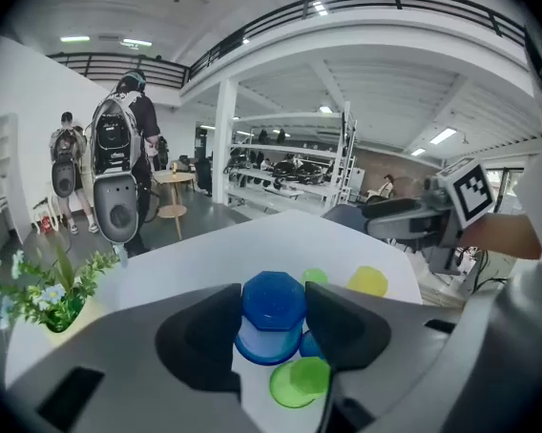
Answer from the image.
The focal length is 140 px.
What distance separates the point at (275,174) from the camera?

6.8 feet

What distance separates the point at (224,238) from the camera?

1.6 feet

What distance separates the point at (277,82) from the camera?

8.2 feet

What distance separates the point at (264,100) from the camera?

11.1 feet

